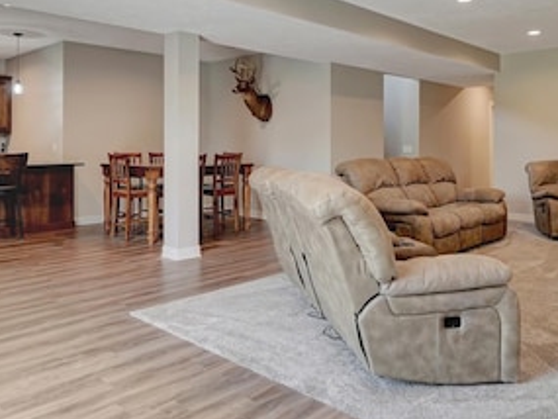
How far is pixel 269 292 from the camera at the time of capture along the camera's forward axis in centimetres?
454

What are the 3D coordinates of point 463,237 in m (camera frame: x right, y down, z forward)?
(2.01, 0.27, 6.01)

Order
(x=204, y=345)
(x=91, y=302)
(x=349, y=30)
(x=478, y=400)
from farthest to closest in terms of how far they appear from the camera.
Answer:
(x=349, y=30)
(x=91, y=302)
(x=204, y=345)
(x=478, y=400)

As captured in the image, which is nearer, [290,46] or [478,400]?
[478,400]

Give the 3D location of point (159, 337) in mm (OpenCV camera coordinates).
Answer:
(-768, 792, 3559)

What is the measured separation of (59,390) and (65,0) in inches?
117

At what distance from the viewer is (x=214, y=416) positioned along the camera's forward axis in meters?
2.63

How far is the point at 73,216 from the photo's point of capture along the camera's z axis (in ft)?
26.1

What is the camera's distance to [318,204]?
270cm

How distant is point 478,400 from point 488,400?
0.05 m

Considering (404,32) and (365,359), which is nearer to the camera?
(365,359)

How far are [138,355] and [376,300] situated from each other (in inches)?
57.6

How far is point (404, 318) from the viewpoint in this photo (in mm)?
2791

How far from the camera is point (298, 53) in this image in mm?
6825

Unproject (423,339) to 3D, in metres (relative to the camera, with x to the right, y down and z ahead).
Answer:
(0.73, 0.63, 2.83)

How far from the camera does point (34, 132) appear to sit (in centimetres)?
860

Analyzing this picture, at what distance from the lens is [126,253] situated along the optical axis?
6089mm

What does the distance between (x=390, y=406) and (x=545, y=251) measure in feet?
14.0

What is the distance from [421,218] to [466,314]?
9.40 ft

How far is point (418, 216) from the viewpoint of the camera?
18.5ft

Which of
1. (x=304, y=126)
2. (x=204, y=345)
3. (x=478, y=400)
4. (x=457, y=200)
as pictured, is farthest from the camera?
(x=304, y=126)

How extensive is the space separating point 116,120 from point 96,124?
1.12 ft

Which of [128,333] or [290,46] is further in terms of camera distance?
[290,46]
